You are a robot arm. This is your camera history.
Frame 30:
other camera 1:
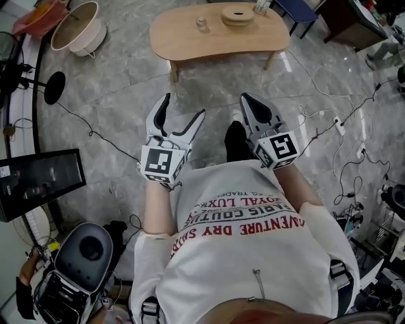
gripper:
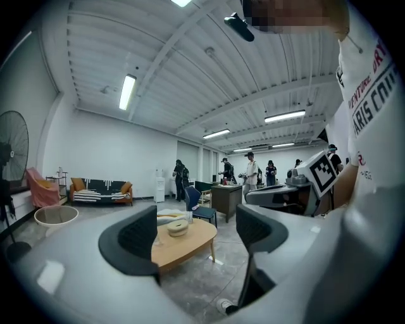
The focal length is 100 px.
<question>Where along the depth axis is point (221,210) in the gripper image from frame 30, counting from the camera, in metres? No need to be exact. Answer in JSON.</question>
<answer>{"value_m": 1.9}</answer>
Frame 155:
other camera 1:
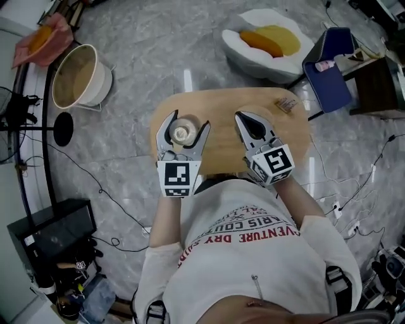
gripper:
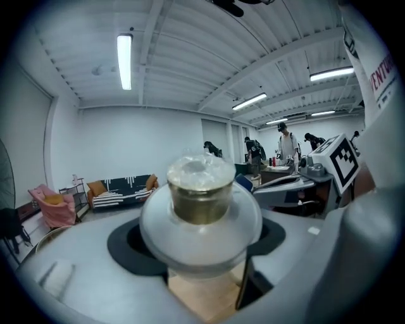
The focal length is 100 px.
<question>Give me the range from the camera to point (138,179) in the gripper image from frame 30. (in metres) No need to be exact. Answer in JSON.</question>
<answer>{"value_m": 3.0}</answer>
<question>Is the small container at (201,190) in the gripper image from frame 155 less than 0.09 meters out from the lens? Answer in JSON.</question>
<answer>{"value": true}</answer>
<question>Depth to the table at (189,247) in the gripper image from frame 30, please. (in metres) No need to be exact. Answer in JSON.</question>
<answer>{"value_m": 0.6}</answer>
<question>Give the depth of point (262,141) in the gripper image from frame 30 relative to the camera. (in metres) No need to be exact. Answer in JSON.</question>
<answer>{"value_m": 4.7}</answer>
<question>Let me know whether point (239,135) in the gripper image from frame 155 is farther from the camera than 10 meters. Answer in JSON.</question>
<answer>{"value": false}</answer>
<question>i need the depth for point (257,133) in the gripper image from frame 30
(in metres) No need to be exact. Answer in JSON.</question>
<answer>{"value_m": 4.0}</answer>
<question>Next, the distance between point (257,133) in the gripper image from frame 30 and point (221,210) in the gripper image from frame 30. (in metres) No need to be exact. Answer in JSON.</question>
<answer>{"value_m": 3.9}</answer>
